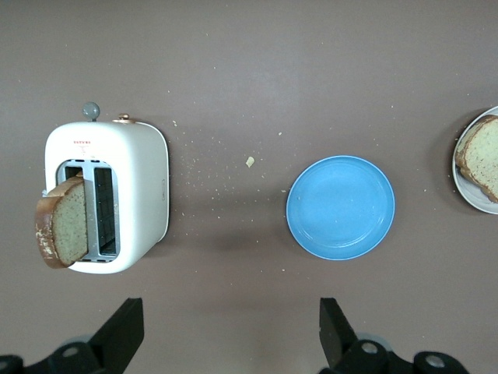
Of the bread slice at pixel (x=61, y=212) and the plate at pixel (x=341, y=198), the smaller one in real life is the bread slice.
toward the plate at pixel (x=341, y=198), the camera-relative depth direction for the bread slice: farther
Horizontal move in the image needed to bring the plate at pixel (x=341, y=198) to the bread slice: left.
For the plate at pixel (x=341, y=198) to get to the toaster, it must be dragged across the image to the left.
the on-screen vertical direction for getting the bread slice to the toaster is up
